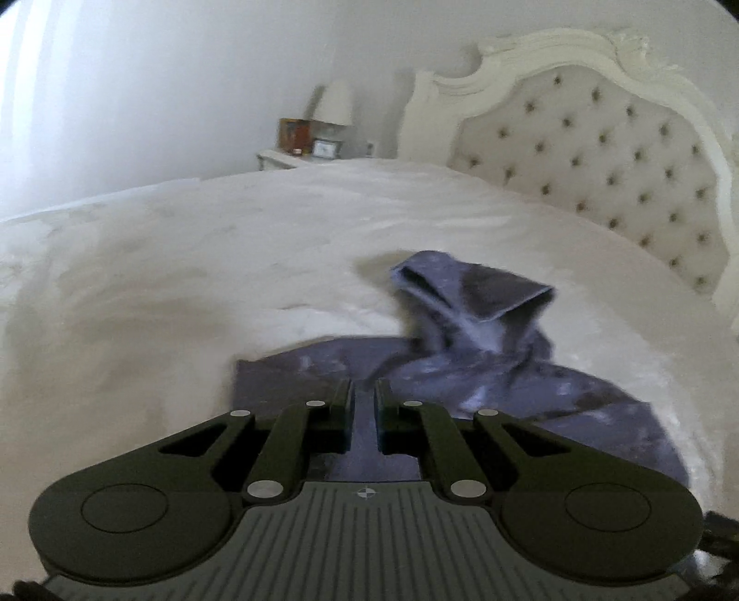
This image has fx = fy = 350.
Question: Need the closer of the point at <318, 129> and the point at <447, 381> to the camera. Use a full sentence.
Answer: In this photo, of the point at <318, 129> and the point at <447, 381>, the one closer to the camera is the point at <447, 381>.

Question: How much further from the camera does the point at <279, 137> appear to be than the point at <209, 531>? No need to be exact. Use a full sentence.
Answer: The extra depth of the point at <279, 137> over the point at <209, 531> is 1339 millimeters.

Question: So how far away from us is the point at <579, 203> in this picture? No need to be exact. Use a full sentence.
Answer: Looking through the camera, the point at <579, 203> is about 1111 millimeters away.

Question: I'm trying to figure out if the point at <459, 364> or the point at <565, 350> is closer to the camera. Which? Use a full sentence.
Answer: The nearer to the camera, of the point at <459, 364> and the point at <565, 350>, is the point at <459, 364>.

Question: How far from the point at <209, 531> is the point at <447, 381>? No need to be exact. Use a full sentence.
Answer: Measured in 3D, the distance from the point at <447, 381> to the point at <209, 531> is 325 millimeters.

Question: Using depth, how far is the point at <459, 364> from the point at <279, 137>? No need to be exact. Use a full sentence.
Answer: The segment joining the point at <459, 364> and the point at <279, 137> has a length of 1401 millimeters.

